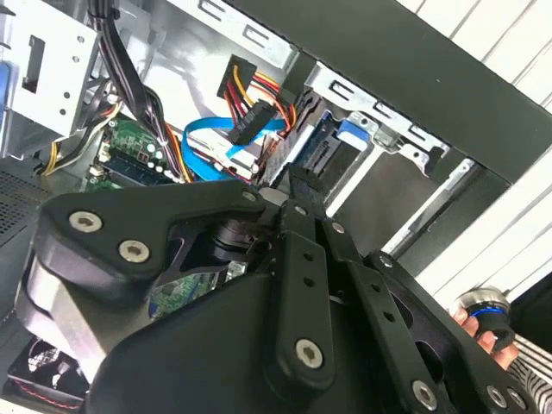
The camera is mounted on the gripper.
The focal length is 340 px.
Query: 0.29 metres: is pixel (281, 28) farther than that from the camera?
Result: no
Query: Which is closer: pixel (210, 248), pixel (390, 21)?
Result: Pixel (210, 248) is closest.
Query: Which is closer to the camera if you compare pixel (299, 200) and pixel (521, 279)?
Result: It looks like pixel (299, 200) is nearer.
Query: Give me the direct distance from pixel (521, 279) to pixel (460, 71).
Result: About 0.394 metres apart.
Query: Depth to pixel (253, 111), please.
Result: Maybe 0.156 metres.
